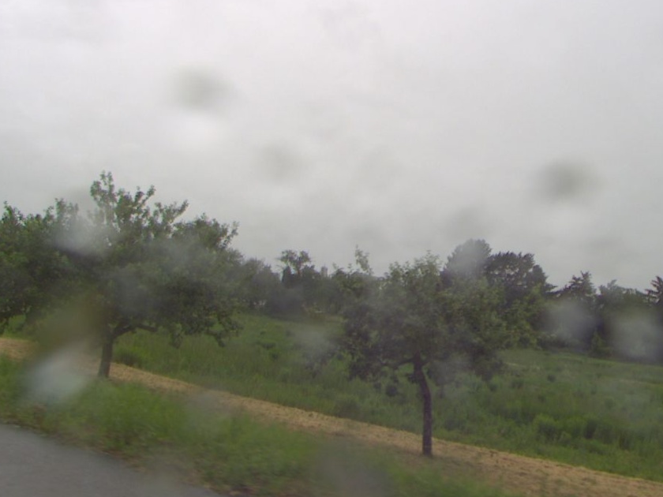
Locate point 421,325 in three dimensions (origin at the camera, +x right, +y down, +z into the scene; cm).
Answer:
(190, 157, 1624)

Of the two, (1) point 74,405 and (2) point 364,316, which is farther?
(2) point 364,316

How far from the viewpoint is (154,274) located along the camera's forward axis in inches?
856

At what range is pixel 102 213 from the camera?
26694 millimetres

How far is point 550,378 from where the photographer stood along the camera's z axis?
6770 centimetres

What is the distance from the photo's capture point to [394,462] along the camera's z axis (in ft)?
55.1

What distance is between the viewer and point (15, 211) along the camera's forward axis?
2456 cm

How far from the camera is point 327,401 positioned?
33.7 meters

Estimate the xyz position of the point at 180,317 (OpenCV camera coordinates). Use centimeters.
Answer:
(-446, 202, 2345)

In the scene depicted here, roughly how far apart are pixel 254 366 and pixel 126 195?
60.6 feet

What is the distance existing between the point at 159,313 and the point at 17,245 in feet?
16.1

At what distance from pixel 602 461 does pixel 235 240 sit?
15.2 metres

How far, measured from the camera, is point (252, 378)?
38.8m

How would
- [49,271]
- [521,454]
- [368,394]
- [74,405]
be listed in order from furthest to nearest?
1. [368,394]
2. [521,454]
3. [49,271]
4. [74,405]

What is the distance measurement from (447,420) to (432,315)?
50.4 feet

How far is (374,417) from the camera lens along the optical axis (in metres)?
31.5

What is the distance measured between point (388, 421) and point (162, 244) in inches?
485

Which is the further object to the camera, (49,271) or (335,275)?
(49,271)

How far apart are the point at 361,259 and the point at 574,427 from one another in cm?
1598

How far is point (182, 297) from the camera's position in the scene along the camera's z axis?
23.0m

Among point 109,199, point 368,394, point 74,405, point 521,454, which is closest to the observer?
point 74,405

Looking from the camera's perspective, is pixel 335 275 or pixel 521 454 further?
pixel 521 454

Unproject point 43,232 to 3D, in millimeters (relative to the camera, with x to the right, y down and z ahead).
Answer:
(-8138, -386, 22866)
